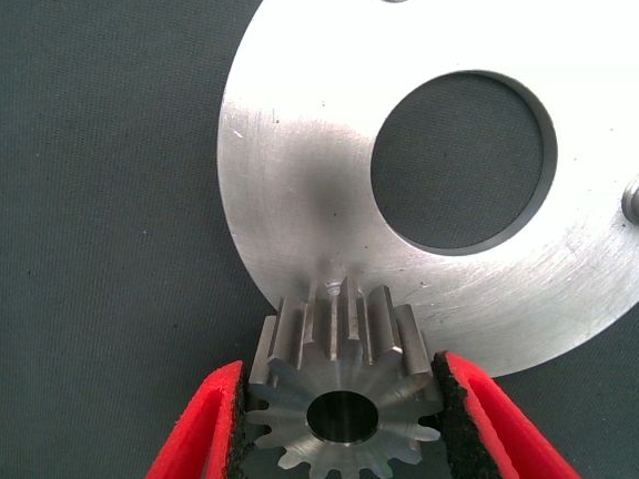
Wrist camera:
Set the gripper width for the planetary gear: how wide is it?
I'd put it at 38 mm.

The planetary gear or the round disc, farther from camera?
I'd go with the round disc.

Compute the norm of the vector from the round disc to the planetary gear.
68 mm

